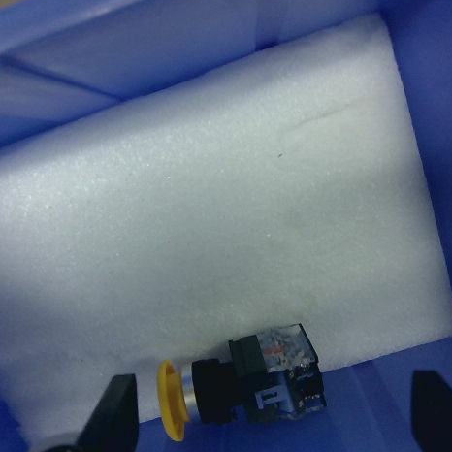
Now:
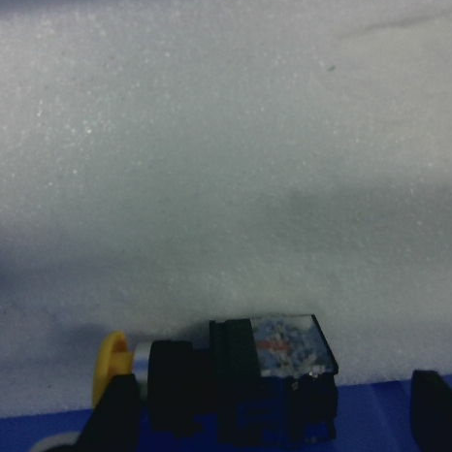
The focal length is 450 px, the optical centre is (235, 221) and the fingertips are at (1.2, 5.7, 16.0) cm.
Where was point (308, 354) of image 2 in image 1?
[298, 352]
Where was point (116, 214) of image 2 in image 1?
[150, 278]
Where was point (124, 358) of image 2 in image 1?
[175, 378]
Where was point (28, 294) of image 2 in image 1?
[97, 344]
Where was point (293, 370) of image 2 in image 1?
[288, 364]
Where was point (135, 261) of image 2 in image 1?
[168, 308]
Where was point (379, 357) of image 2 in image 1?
[354, 345]
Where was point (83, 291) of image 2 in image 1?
[136, 335]
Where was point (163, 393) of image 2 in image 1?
[205, 397]
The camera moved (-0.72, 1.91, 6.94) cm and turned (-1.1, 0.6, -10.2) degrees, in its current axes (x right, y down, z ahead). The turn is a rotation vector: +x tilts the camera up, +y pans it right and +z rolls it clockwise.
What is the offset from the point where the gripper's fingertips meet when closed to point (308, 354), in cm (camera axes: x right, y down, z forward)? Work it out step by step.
Same point in image 1: (298, 352)
Lens distortion: small
With the camera's turn undone = (298, 352) rotated by (1.1, -0.6, 10.2) degrees = (270, 351)
Parallax in x = 270 - 308 = -38 px
Pixels from centre = 270 - 235 = 35 px
Depth = (focal length * move right - pixels from centre * move ahead) / parallax = (450 * (-0.72) - 35 * 6.94) / (-38) = (-324 - 242.9) / (-38) = -566.9 / (-38) = 14.9 cm
Right of the camera = (x - centre x) * depth / focal length = (308 - 235) * 14.9 / 450 = 2.4 cm
Down from the camera = (y - centre y) * depth / focal length = (354 - 221) * 14.9 / 450 = 4.4 cm
From the fingertips = (right, down, depth) - fingertips = (2.4, 4.4, 14.9) - (1.2, 5.7, 16.0) = (1.2, -1.3, -1.1) cm
Would the fingertips close on that exact spot? maybe
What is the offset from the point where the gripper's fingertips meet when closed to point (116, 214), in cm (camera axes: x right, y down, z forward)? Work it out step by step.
Same point in image 1: (150, 278)
Lens distortion: small
With the camera's turn undone = (150, 278) rotated by (1.1, -0.6, 10.2) degrees = (137, 253)
Parallax in y = 253 - 214 = 39 px
Pixels from centre = 253 - 221 = 32 px
Depth = (focal length * move down - pixels from centre * move ahead) / parallax = (450 * 1.91 - 32 * 6.94) / 39 = (859.5 - 222.08) / 39 = 637.42 / 39 = 16.3 cm
Right of the camera = (x - centre x) * depth / focal length = (116 - 235) * 16.3 / 450 = -4.3 cm
Down from the camera = (y - centre y) * depth / focal length = (214 - 221) * 16.3 / 450 = -0.3 cm
From the fingertips = (right, down, depth) - fingertips = (-4.3, -0.3, 16.3) - (1.2, 5.7, 16.0) = (-5.5, -6.0, 0.3) cm
Would the fingertips close on that exact spot? no
